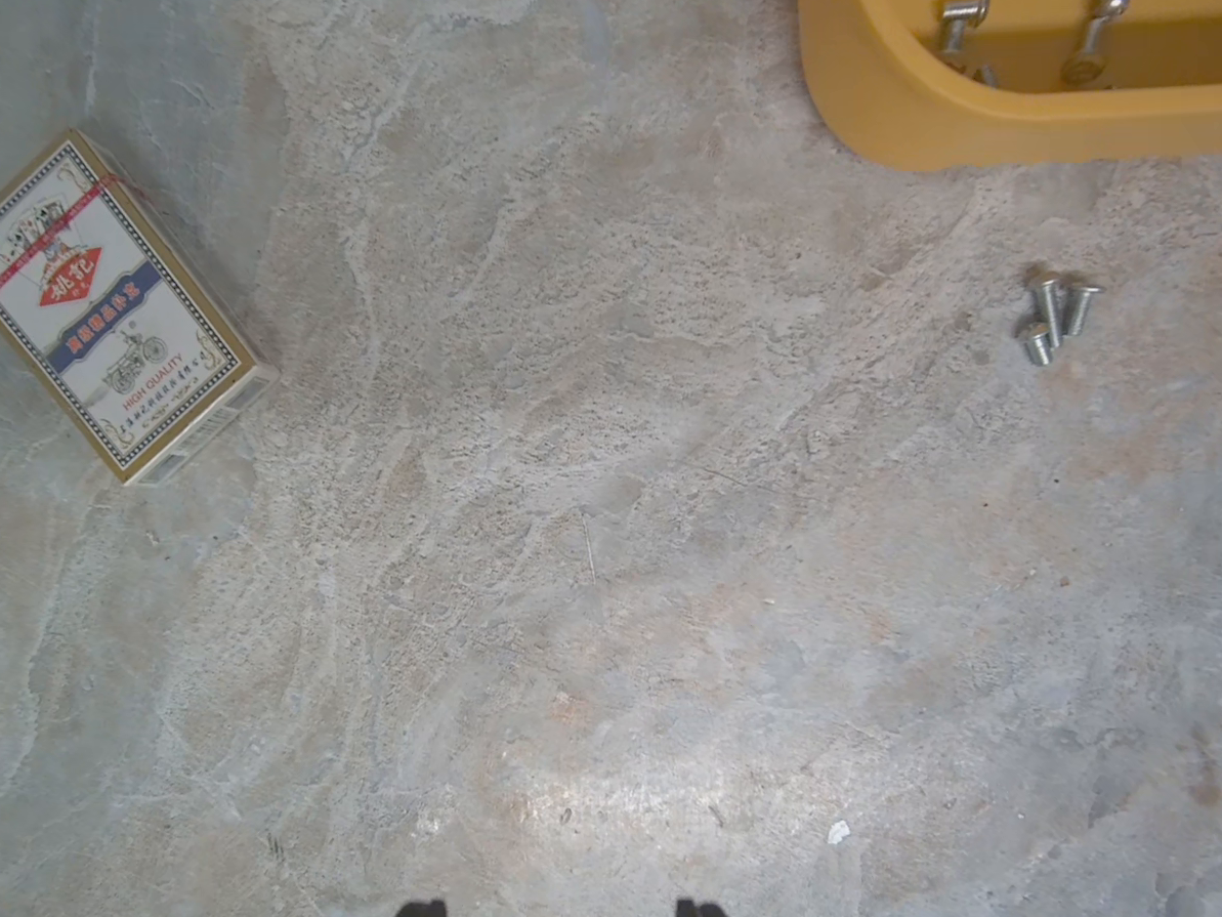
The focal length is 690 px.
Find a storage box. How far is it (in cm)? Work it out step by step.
Position in the image: (61, 257)
Opposite edges: (36, 370), (178, 256)
Size in pixels = √((178 − 36)² + (370 − 256)²) = 182 px
Real size ≈ 5.6 cm
Distance from the camera = focal length × real size / size in pixels = 690 × 5.6 / 182 = 21.2 cm
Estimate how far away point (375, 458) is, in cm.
23.6
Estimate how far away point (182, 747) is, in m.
0.245
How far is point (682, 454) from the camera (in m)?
0.236
